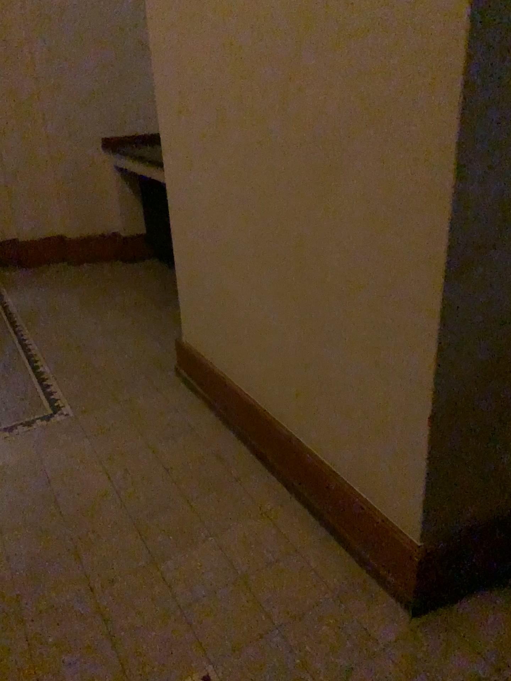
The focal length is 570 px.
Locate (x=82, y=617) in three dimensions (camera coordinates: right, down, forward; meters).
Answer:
(-0.49, 0.81, 1.61)

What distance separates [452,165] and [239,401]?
1.41 meters

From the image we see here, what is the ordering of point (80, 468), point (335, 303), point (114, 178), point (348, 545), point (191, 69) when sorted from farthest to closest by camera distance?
point (114, 178), point (80, 468), point (191, 69), point (348, 545), point (335, 303)

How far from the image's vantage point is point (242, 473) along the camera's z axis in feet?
7.09

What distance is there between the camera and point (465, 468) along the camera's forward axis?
1481 mm

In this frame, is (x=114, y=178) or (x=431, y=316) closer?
(x=431, y=316)

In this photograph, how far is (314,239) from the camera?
5.26 feet

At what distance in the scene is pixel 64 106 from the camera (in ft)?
13.9

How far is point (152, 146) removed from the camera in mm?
4164

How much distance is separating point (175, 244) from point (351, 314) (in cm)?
124

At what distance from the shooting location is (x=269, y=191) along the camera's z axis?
1.76 metres

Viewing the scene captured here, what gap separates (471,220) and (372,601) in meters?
1.10

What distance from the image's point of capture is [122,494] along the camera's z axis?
2.08m

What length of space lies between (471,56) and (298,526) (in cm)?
145

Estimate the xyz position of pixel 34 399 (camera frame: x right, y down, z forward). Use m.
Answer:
(-1.06, 0.32, 2.73)

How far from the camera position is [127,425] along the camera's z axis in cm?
249

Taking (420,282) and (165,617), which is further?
(165,617)

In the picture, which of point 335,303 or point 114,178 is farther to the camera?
point 114,178

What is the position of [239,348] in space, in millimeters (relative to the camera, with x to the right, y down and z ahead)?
(-58, 61, 2232)

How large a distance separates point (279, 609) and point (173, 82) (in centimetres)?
187

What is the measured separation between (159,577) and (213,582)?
0.17m

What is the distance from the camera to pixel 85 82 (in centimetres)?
423

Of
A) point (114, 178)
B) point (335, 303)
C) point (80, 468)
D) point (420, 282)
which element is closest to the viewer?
point (420, 282)
